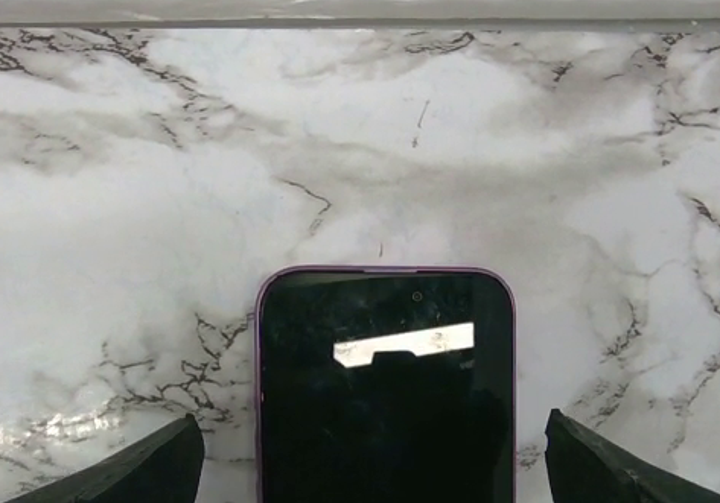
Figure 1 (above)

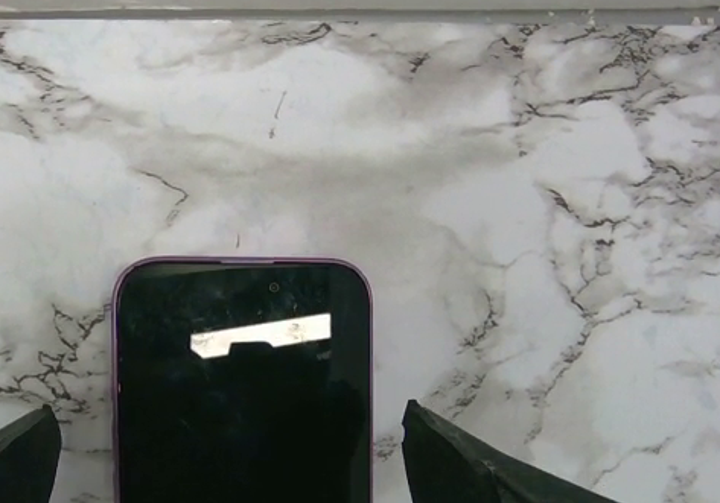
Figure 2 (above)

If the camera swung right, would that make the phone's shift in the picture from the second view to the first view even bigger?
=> no
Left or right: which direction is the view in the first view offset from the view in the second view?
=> left
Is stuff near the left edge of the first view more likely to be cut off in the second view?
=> yes
